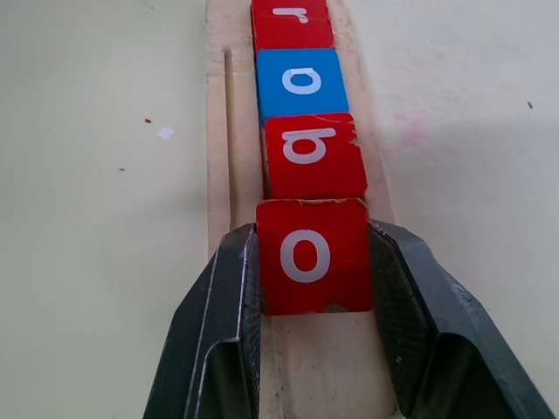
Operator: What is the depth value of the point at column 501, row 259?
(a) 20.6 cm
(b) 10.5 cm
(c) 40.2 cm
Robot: b
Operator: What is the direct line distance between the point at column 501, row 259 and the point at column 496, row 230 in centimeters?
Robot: 0.9 cm
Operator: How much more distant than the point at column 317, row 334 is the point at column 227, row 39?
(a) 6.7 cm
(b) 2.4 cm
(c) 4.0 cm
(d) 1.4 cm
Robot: c
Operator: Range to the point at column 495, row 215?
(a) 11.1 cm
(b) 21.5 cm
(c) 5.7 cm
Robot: a
